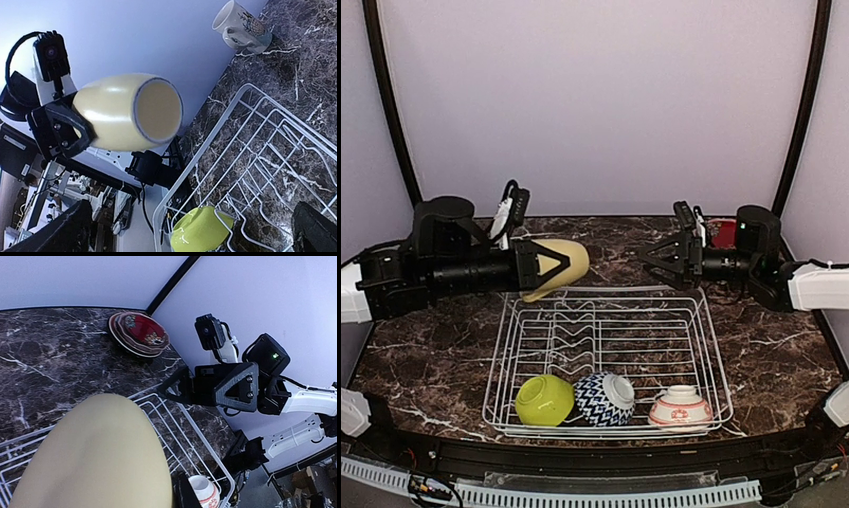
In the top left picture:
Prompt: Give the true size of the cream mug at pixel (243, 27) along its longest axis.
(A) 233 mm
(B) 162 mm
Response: B

